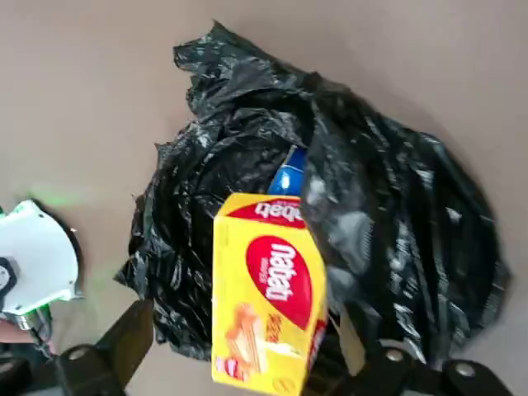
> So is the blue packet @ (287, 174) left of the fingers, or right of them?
The blue packet @ (287, 174)? right.
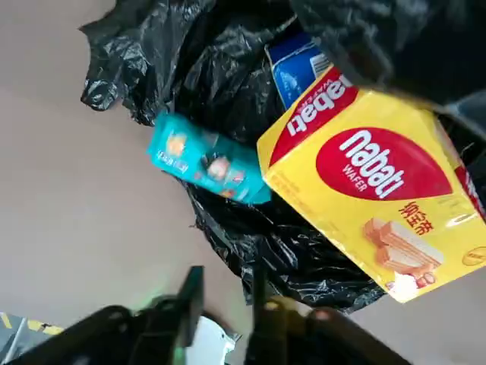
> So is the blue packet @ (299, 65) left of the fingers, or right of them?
The blue packet @ (299, 65)? right.
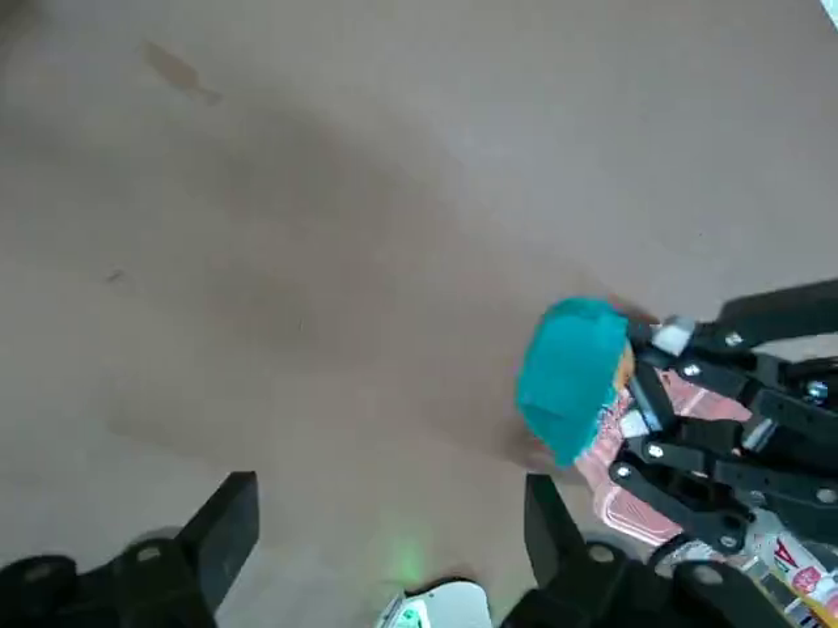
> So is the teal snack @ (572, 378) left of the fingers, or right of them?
The teal snack @ (572, 378)? right.
